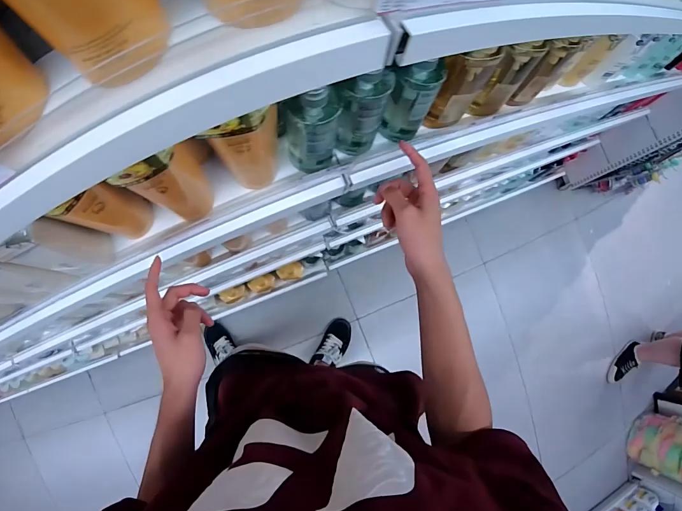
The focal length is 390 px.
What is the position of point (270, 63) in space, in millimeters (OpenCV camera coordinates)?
(-36, -107, 195)

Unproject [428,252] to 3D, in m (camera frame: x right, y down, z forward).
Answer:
(0.100, -0.004, 0.437)

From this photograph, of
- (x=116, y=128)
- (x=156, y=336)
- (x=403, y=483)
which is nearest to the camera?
(x=116, y=128)

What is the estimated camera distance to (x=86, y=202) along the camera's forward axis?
0.319 metres

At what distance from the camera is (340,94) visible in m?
0.388

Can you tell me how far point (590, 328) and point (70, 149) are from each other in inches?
77.16

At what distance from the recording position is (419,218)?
17.16 inches

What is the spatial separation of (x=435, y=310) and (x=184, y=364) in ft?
0.957

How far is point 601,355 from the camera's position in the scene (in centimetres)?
155.2

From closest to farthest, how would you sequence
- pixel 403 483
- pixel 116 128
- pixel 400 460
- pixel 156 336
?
pixel 116 128
pixel 403 483
pixel 400 460
pixel 156 336

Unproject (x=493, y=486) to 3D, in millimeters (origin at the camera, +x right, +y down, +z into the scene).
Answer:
(133, 188, 265)

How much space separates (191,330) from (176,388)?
2.71 inches

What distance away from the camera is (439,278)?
1.442 ft

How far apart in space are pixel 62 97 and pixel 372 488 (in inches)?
13.18

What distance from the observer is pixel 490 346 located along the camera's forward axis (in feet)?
5.103

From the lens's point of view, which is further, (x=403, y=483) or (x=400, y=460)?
(x=400, y=460)

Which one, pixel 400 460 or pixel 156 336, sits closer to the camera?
pixel 400 460

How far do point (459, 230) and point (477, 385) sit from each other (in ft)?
3.938

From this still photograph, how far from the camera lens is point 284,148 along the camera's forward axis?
0.497m

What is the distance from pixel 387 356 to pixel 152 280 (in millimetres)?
1210

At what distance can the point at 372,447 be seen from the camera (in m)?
0.296

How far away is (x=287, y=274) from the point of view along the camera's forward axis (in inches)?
47.41
